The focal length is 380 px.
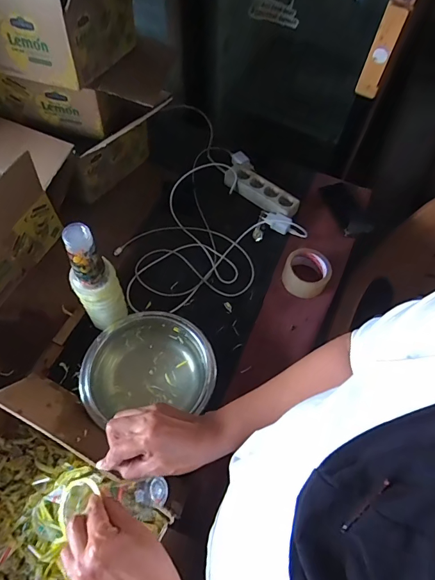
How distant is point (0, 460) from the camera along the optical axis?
639mm

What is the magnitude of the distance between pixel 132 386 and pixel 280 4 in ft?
2.738

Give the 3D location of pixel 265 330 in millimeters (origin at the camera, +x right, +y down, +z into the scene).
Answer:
(99, 83, 791)

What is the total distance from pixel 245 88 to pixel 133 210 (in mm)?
503

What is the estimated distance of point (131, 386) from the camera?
0.681m

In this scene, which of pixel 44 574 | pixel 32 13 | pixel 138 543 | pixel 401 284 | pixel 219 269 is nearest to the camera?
pixel 138 543

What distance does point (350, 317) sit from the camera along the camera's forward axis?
117.1 cm

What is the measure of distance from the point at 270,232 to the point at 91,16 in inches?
21.58

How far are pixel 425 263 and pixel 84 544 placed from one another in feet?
3.454

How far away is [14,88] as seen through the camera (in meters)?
0.771

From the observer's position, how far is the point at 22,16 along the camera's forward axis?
62.7 centimetres

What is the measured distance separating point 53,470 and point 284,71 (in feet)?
3.450

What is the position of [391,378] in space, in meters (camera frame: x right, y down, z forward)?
(0.121, 0.061, 0.268)

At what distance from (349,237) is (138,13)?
81.9cm

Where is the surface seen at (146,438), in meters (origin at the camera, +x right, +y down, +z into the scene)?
(-0.075, 0.157, 0.415)

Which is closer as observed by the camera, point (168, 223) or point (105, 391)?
point (105, 391)

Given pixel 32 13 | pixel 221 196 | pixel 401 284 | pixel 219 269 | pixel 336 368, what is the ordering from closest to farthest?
pixel 336 368
pixel 32 13
pixel 219 269
pixel 221 196
pixel 401 284

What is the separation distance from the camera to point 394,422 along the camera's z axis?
9.58 inches

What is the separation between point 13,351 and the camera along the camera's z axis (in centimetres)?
74.1

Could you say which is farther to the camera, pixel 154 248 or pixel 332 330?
pixel 332 330

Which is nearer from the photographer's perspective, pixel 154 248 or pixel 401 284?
pixel 154 248

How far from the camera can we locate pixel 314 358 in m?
0.477

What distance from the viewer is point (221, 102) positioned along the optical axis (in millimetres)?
1129
